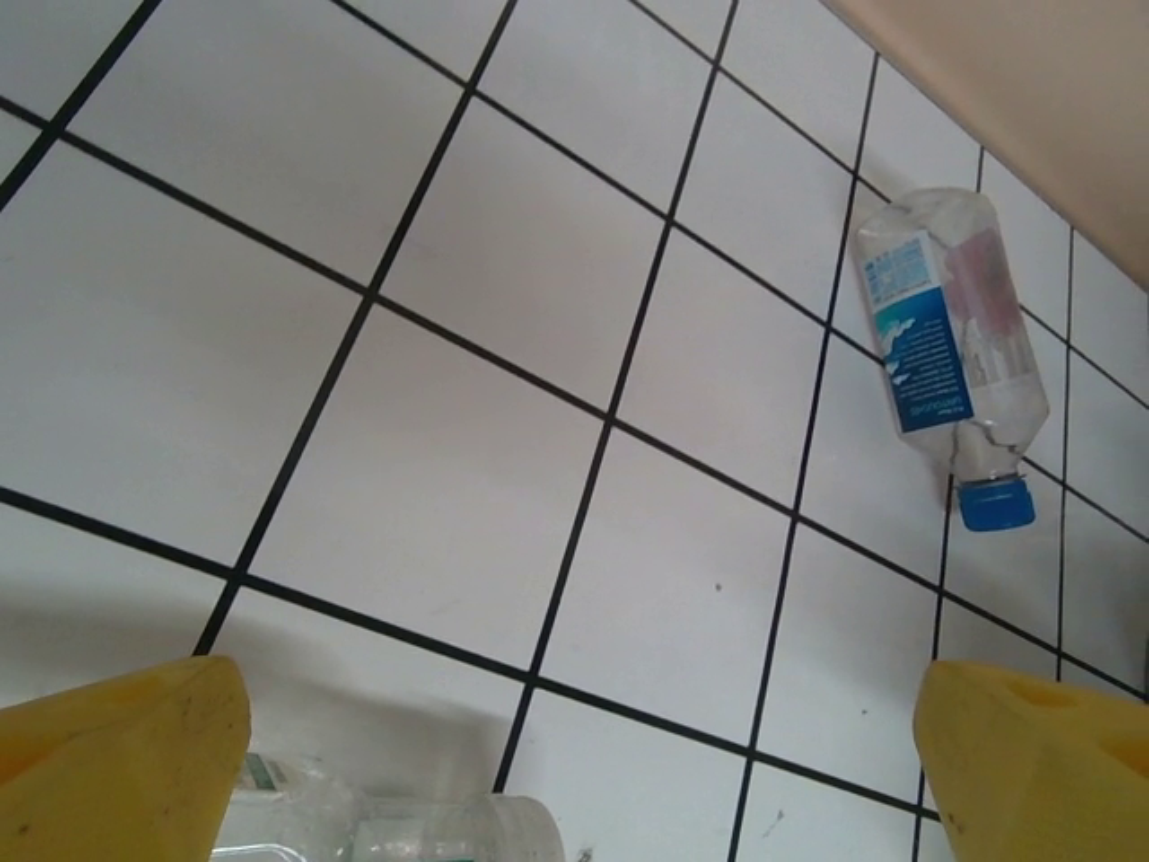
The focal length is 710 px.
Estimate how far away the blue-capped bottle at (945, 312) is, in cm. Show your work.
True size ≈ 16.5 cm
Edges: (912, 193), (1005, 529)
Size in pixels = √((1005 − 912)² + (529 − 193)²) = 349 px
Distance from the camera = focal length × true size ÷ size in pixels = 710 × 16.5 ÷ 349 = 33.6 cm
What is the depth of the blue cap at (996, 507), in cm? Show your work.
True size ≈ 2.2 cm
Edges: (992, 482), (1000, 528)
Size in pixels = √((1000 − 992)² + (528 − 482)²) = 47 px
Distance from the camera = focal length × true size ÷ size in pixels = 710 × 2.2 ÷ 47 = 33.2 cm
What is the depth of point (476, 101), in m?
0.278
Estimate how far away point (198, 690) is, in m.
0.083
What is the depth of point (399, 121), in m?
0.261
